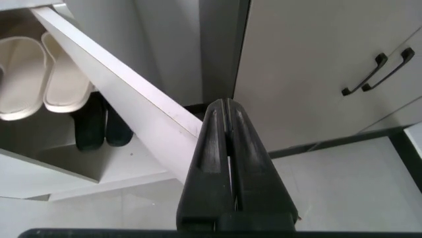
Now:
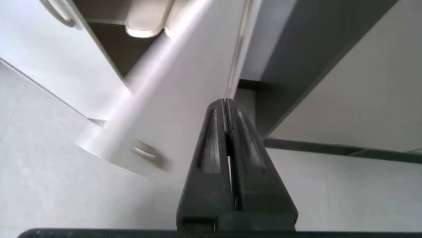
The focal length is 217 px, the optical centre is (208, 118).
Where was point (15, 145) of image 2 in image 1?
out of view
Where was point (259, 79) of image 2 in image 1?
[201, 100]
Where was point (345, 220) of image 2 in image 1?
[323, 218]
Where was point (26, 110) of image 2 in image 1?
out of view
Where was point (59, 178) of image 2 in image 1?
out of view
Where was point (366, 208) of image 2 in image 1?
[338, 199]
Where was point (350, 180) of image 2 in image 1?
[316, 176]
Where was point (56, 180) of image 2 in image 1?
out of view
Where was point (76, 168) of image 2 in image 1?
out of view
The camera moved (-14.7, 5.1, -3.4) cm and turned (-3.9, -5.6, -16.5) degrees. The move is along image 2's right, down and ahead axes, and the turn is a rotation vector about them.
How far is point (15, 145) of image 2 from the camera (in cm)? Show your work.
Same point in image 1: out of view, so can't triangulate
Depth by eye ~ 96.7 cm
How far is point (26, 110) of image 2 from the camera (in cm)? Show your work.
Same point in image 1: out of view, so can't triangulate
Depth by eye ~ 102.0 cm
